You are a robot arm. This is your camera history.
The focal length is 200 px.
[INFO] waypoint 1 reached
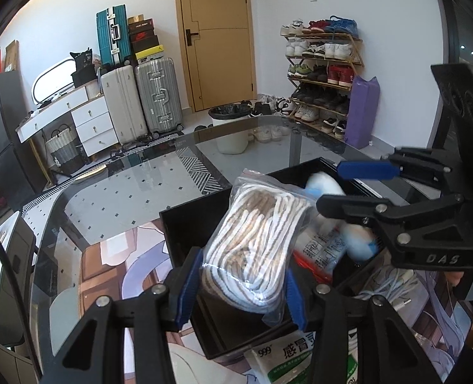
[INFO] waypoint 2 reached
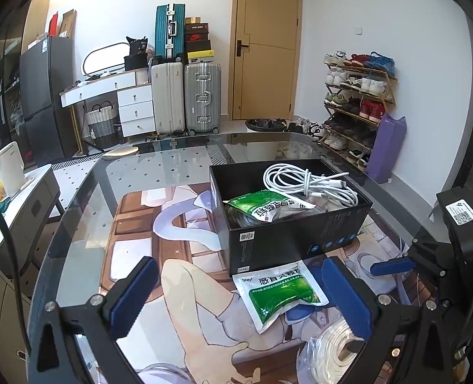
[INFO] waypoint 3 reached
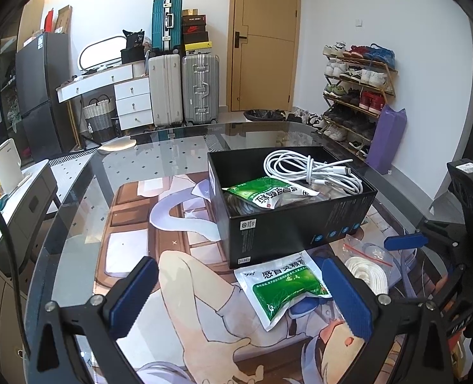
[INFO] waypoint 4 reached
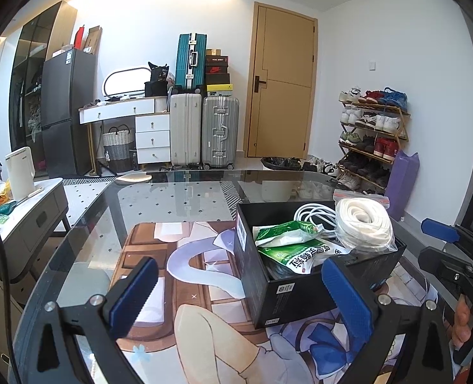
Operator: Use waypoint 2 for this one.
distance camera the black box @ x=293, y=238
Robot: 18.3 cm.
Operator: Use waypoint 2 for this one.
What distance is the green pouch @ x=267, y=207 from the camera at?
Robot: 18.1 cm.
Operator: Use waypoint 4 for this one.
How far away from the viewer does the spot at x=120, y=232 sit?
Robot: 26.9 cm.
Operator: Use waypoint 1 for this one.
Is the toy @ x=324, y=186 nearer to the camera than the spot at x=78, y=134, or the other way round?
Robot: The toy @ x=324, y=186.
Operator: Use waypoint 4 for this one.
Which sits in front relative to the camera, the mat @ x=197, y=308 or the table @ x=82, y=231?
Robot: The mat.
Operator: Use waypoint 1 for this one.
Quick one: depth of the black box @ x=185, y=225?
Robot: 16.4 cm.
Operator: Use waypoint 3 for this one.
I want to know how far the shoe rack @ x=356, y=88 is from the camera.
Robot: 132.4 cm.
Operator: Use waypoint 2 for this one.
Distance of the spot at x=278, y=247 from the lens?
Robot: 18.6 cm.
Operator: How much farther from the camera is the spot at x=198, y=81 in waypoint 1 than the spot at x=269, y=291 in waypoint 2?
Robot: 184.3 cm.
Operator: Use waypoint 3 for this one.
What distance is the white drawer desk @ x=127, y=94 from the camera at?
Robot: 144.5 cm.
